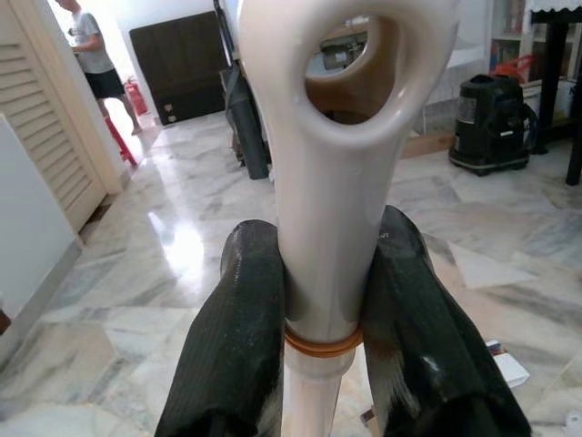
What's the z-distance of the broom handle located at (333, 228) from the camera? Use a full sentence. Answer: The camera sees the broom handle located at (333, 228) at a depth of 6.8 cm.
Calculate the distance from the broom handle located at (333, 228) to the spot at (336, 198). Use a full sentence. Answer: The broom handle located at (333, 228) and the spot at (336, 198) sit about 0.7 cm from each other.
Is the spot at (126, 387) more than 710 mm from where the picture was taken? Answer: yes
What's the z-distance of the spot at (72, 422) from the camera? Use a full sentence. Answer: Measured from the camera, the spot at (72, 422) is 102.9 cm away.
